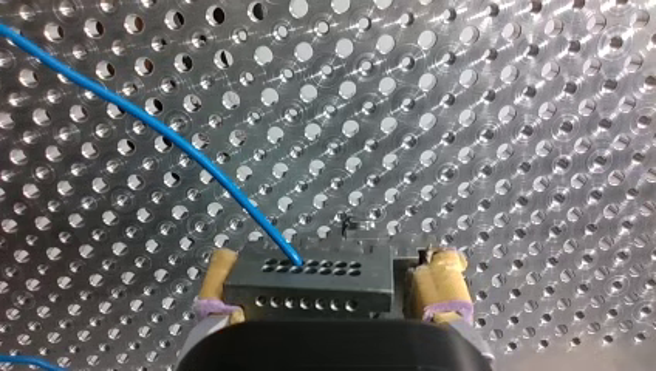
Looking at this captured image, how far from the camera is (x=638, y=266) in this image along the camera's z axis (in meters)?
0.274

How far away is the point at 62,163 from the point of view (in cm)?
25.3

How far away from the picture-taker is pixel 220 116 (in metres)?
0.244

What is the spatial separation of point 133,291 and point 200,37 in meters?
0.157

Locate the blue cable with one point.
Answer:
(195, 153)

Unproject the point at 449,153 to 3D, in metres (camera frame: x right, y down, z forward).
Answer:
(0.064, -0.024, 0.249)

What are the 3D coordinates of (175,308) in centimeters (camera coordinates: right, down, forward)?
(-9.6, 6.8, 28.9)

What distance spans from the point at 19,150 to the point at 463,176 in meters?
0.240

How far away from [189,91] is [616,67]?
213mm

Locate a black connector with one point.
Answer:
(299, 282)

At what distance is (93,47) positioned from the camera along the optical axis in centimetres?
23.0

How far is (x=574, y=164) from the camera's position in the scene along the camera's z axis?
0.250 meters

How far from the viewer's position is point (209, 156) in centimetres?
25.1

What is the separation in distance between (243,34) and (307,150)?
2.58 inches

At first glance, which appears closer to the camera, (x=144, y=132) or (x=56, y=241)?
(x=144, y=132)

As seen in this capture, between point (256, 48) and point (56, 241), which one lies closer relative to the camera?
point (256, 48)

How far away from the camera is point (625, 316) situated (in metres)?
0.288

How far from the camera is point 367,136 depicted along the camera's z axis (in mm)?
246
